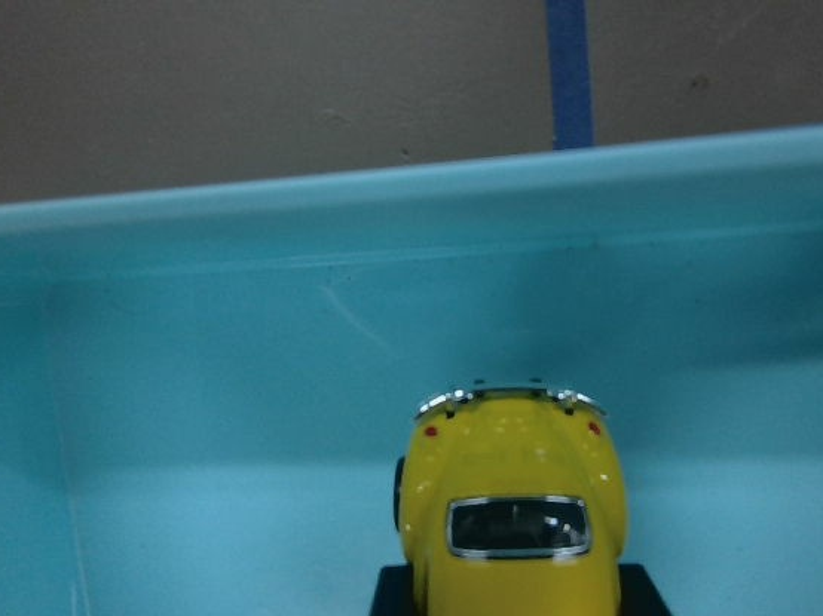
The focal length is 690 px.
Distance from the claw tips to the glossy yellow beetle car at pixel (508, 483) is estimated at 41 mm.
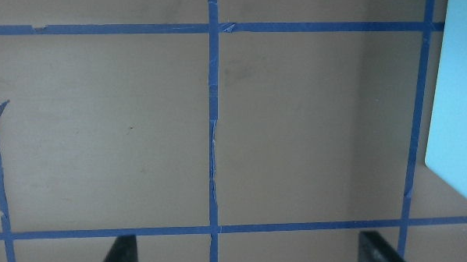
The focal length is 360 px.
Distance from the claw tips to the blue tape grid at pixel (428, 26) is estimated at 359 mm.
